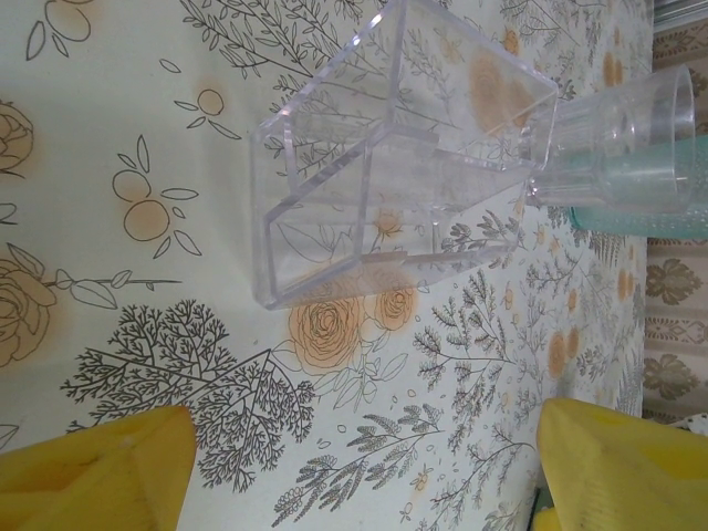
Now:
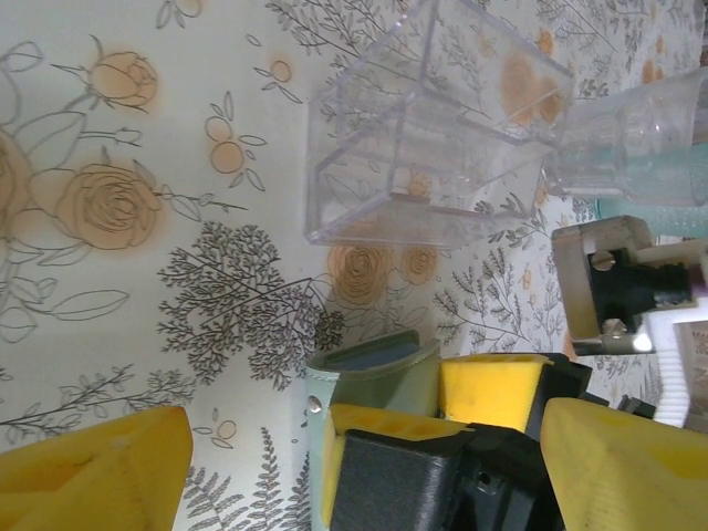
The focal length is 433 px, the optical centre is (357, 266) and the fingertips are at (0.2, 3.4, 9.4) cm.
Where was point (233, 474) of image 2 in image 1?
out of view
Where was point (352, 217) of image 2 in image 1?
[317, 280]
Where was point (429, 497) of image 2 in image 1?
out of view
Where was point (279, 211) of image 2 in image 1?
[222, 277]
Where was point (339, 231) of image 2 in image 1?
[301, 294]
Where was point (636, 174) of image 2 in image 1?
[614, 178]
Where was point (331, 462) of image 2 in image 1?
out of view
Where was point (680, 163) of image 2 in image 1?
[657, 163]
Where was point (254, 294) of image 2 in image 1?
[199, 385]
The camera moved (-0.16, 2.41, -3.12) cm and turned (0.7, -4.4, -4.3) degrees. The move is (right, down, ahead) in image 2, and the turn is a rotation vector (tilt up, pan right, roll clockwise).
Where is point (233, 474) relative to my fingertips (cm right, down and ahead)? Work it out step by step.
Same point in image 1: out of view, so can't triangulate
Depth by eye: about 16.7 cm
Right of the camera = (x - centre x) * depth / focal length = (233 - 357) * 16.7 / 433 = -4.8 cm
Down from the camera = (y - centre y) * depth / focal length = (474 - 266) * 16.7 / 433 = 8.0 cm
Offset = (right, down, depth) - fingertips = (-4.8, 8.0, 16.7) - (0.2, 3.4, 9.4) = (-5.0, 4.6, 7.3) cm
Would closing now pinch that exact spot? no
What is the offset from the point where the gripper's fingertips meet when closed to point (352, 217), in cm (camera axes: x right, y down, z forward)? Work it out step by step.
Same point in image 1: (317, 280)
Lens distortion: small
Corrected for the turn = (317, 280) rotated by (-0.7, 4.4, 4.3) degrees = (349, 283)
Parallax in y = 283 - 217 = 66 px
Pixels from centre = 283 - 266 = 17 px
Depth = (focal length * move down - pixels from centre * move ahead) / parallax = (433 * 2.41 - 17 * (-3.12)) / 66 = (1043.53 - (-53.04)) / 66 = 1096.57 / 66 = 16.6 cm
Right of the camera = (x - centre x) * depth / focal length = (352 - 357) * 16.6 / 433 = -0.2 cm
Down from the camera = (y - centre y) * depth / focal length = (217 - 266) * 16.6 / 433 = -1.9 cm
Offset = (right, down, depth) - fingertips = (-0.2, -1.9, 16.6) - (0.2, 3.4, 9.4) = (-0.4, -5.3, 7.2) cm
Would closing now pinch that exact spot? no
